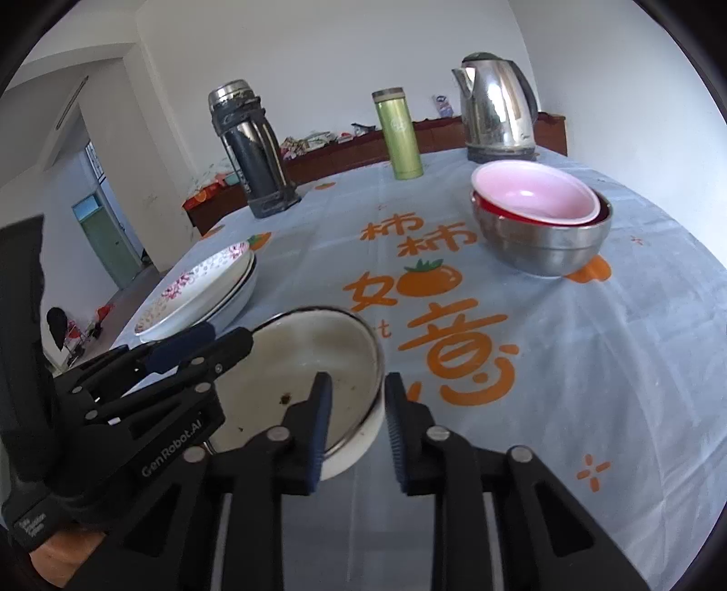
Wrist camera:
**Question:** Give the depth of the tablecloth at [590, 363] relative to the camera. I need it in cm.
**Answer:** 12.3 cm

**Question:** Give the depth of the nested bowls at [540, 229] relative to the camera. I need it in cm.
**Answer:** 14.7 cm

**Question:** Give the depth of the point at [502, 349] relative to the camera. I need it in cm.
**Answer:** 15.7 cm

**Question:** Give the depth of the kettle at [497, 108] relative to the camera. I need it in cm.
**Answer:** 38.2 cm

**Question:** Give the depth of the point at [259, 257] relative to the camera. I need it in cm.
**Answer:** 39.7 cm

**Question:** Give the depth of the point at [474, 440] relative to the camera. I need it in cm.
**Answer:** 12.2 cm

